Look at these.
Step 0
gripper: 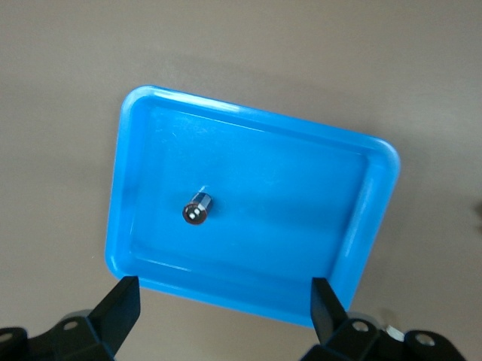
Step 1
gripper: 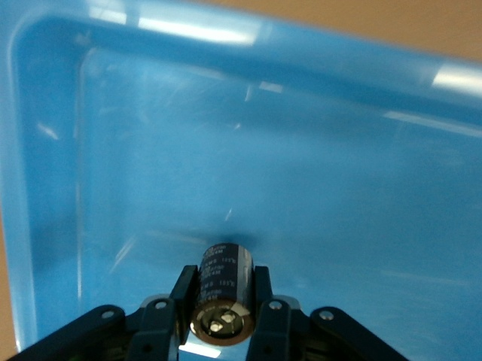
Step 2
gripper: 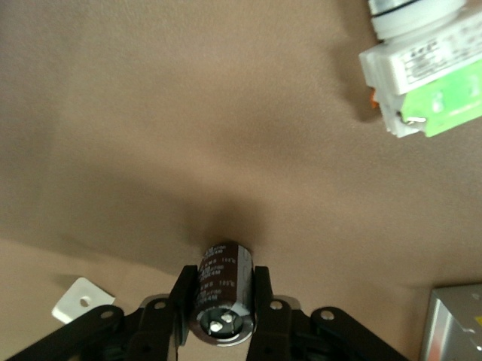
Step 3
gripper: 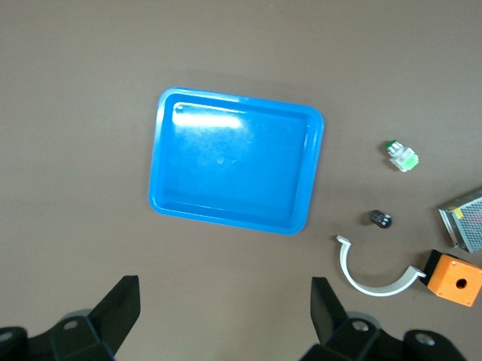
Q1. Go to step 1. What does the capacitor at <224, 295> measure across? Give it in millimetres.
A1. 25 millimetres

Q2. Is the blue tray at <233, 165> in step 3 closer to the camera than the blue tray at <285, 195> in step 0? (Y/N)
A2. N

